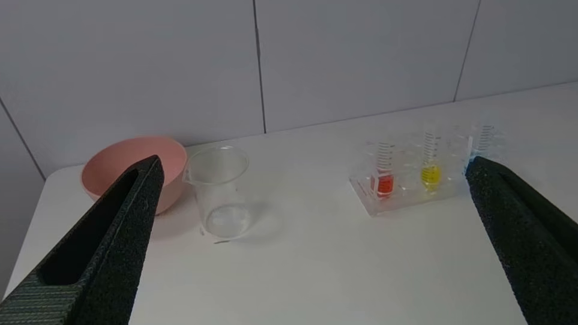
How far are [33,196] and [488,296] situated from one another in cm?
75.2

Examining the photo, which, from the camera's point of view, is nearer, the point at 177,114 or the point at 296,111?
the point at 177,114

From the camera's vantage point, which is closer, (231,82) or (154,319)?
(154,319)

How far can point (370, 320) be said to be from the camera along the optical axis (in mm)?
421

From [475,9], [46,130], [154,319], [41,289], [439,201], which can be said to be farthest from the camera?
[475,9]

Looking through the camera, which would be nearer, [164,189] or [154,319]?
[154,319]

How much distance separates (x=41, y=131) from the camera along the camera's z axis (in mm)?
625

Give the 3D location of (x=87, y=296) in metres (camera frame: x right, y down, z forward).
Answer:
(-0.038, 0.025, 0.071)

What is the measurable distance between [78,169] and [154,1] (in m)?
0.308

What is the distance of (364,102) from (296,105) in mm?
136

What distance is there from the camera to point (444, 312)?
0.424m

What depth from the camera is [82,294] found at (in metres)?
0.070

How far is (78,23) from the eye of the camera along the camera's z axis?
543 mm

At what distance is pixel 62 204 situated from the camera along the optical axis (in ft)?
1.907

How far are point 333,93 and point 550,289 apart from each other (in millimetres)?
663

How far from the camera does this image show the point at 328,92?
28.27 inches

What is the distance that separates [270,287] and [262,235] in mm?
82

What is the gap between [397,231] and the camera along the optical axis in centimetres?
51.8

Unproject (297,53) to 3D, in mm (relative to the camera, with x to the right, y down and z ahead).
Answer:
(14, -183, 655)

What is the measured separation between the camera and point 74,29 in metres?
0.545

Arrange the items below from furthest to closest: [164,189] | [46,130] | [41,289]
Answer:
1. [46,130]
2. [164,189]
3. [41,289]

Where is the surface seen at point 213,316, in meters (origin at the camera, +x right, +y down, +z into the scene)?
(-0.086, 0.175, 0.432)

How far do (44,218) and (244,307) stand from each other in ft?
1.127
